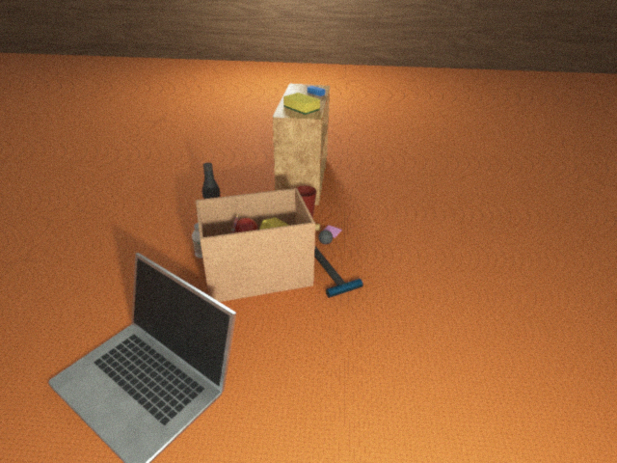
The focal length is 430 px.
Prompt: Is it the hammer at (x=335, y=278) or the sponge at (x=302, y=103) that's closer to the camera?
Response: hammer

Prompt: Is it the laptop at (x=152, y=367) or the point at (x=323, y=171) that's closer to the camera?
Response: laptop at (x=152, y=367)

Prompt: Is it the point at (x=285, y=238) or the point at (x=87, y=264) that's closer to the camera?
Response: point at (x=285, y=238)

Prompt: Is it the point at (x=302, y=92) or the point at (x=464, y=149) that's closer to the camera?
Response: point at (x=302, y=92)

